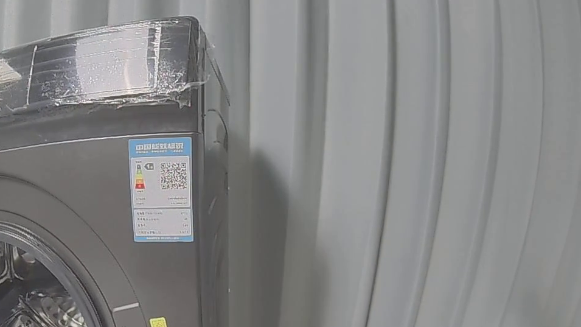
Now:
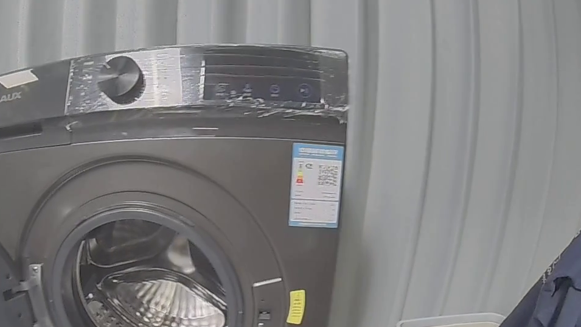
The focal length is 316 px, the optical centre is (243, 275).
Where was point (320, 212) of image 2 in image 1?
[169, 222]
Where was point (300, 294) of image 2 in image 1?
[160, 322]
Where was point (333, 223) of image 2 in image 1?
[185, 235]
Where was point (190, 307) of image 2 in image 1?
hidden
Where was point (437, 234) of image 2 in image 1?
[401, 237]
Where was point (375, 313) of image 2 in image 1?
[333, 326]
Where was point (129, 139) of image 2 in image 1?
out of view
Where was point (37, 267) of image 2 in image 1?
out of view
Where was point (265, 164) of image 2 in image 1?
[100, 170]
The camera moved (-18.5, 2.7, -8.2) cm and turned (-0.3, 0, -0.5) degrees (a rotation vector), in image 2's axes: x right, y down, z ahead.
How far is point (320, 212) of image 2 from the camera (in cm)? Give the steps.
In image 1: (169, 222)
Lens distortion: small
Corrected for the turn = (169, 222) rotated by (0.3, 0, 0.5) degrees = (169, 220)
Disparity in x = 169 - 320 = -151 px
Pixels from centre = 169 - 243 = -74 px
Depth = (focal length × move right - pixels from centre × move ahead) / disparity = (316 × (-18.5) - (-74) × (-8.2)) / (-151) = (-5846 - 606.8) / (-151) = -6452.8 / (-151) = 42.7 cm
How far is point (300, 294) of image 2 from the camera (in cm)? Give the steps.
In image 1: (160, 322)
Lens distortion: small
Corrected for the turn = (160, 322) rotated by (0.3, 0, 0.5) degrees = (160, 320)
Disparity in x = 160 - 300 = -140 px
Pixels from centre = 160 - 243 = -83 px
Depth = (focal length × move right - pixels from centre × move ahead) / disparity = (316 × (-18.5) - (-83) × (-8.2)) / (-140) = (-5846 - 680.6) / (-140) = -6526.6 / (-140) = 46.6 cm
